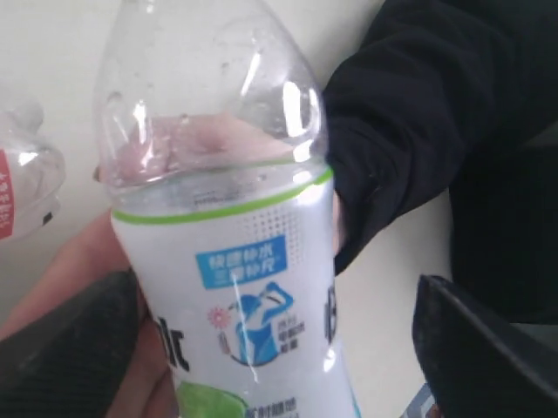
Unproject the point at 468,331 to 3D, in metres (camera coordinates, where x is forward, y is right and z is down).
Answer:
(0.092, 0.041, 0.030)

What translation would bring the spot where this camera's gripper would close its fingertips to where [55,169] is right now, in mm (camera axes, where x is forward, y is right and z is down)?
(53, -90, -40)

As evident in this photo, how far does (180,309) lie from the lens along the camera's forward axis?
95mm

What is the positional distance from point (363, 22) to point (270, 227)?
38.0 cm

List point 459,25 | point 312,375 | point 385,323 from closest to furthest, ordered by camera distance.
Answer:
1. point 312,375
2. point 459,25
3. point 385,323

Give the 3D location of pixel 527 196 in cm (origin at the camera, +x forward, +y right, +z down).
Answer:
(49.9, 28.8, 0.8)

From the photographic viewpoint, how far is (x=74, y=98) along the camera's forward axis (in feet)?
0.742

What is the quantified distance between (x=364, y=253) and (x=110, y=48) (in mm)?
289

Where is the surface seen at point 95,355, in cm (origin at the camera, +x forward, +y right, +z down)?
(9.4, -4.0, 3.6)

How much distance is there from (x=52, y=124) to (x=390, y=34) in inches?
10.23

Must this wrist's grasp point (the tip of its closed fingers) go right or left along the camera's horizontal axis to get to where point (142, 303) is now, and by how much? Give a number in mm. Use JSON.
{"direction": "left", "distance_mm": 40}

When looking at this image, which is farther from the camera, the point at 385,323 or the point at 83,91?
the point at 385,323

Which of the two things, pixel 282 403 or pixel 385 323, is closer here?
pixel 282 403

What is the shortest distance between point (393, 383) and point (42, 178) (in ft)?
1.341

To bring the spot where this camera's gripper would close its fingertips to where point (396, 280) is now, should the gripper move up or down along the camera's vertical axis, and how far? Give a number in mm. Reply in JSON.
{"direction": "down", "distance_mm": 66}

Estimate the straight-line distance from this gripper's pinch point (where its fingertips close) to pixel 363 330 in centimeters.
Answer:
32.1

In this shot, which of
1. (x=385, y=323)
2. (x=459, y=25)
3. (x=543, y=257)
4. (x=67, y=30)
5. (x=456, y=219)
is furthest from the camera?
(x=456, y=219)

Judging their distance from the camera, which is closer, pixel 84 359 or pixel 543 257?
pixel 84 359

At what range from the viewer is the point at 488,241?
53.8 cm

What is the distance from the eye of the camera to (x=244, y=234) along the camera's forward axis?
0.292 feet

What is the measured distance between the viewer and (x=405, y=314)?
0.470 metres

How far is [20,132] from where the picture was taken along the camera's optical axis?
15.8 centimetres

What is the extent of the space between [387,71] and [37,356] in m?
0.293

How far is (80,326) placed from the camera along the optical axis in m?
0.088

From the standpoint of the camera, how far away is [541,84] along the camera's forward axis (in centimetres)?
39.3

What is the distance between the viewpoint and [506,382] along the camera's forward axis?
3.08 inches
